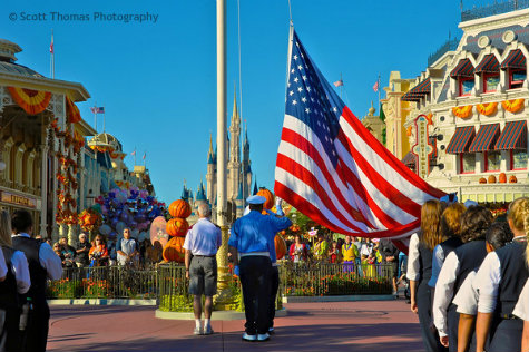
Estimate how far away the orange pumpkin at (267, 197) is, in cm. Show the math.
Edge pixels: (260, 187), (272, 208)
Actual span ≈ 40.2 cm
Span in the image = √((272 − 260)² + (208 − 187)²) = 24 px
Focal length ≈ 850 px
Depth = focal length × actual span ÷ span in the image = 850 × 40.2 ÷ 24 = 1423.8 cm
